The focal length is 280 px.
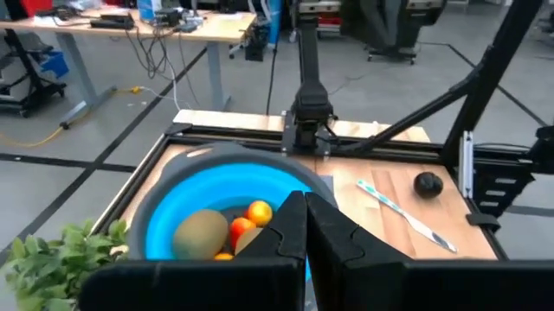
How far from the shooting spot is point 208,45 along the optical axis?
218.3 cm

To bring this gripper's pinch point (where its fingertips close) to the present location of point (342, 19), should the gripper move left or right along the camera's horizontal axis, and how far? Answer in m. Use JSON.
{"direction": "right", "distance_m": 0.066}

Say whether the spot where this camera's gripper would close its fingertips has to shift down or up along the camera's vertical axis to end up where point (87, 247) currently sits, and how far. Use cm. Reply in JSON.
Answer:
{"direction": "down", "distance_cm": 9.2}

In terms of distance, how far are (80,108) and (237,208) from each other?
270.9cm

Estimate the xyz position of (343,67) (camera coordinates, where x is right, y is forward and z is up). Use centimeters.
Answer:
(78.4, 343.8, 111.1)

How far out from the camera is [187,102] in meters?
2.643

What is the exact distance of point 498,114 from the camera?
2.650 meters

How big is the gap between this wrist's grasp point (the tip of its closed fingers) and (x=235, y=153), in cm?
24.4

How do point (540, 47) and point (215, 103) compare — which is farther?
point (540, 47)

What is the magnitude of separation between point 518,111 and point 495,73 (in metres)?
2.912

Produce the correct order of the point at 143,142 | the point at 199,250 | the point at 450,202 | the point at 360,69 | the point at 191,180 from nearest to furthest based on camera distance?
1. the point at 199,250
2. the point at 191,180
3. the point at 450,202
4. the point at 143,142
5. the point at 360,69

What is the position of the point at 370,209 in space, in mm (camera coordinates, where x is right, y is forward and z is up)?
(191, 588, -108)

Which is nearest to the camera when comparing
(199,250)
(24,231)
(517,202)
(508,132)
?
(199,250)

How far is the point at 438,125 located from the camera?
7.816ft

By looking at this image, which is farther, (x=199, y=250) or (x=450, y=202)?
(x=450, y=202)

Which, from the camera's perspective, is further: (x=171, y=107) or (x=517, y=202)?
(x=171, y=107)

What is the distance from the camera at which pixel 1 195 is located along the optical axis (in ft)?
5.570

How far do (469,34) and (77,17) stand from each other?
5.417 m

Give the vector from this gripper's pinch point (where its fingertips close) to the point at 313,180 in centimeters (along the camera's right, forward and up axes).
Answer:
(2.8, 20.5, -0.7)

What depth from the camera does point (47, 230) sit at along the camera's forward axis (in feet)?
4.967

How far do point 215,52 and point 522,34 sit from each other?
2.050 m

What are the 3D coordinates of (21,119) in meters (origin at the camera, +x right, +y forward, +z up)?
(-2.176, 2.338, 0.324)

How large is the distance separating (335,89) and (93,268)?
2.856 meters

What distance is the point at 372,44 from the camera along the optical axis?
1.017ft

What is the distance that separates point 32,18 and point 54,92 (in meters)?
0.840

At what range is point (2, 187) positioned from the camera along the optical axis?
5.714 feet

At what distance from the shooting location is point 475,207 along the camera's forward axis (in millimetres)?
600
